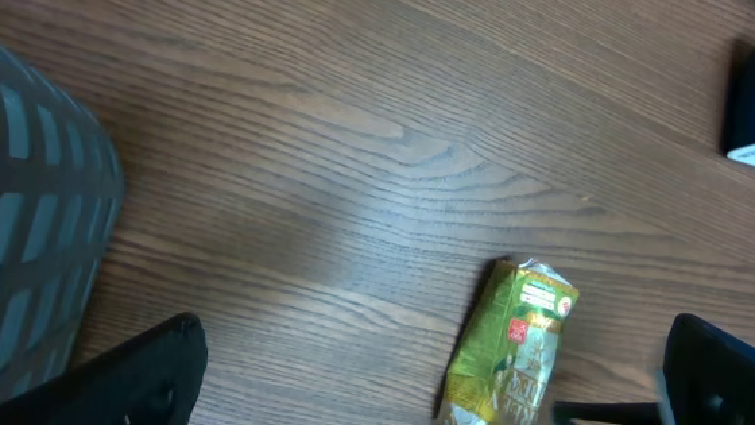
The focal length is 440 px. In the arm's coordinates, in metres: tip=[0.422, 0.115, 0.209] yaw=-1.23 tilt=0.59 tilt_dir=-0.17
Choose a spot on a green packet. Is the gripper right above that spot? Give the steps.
Green packet: at (502, 363)
Going straight down, the gripper lands at: (327, 247)
Error right in the picture ≈ 0.117 m
Error up in the picture ≈ -0.080 m
Picture right, in the arm's axes = (cos(yaw), sin(yaw)) = (cos(-1.23), sin(-1.23)) = (0.334, -0.942)
Picture up, in the arm's axes = (-sin(yaw), cos(yaw)) = (0.942, 0.334)
Move = error right × picture right + error up × picture up = 0.117 × (0.334, -0.942) + (-0.080) × (0.942, 0.334) = (-0.036, -0.137) m
Target = tip + move = (0.422, 0.115) + (-0.036, -0.137) = (0.386, -0.022) m
Distance to move = √((-0.036)² + (-0.137)²) = 0.142 m
Lined up (within 0.02 m)? 0.142 ≥ 0.02, so no
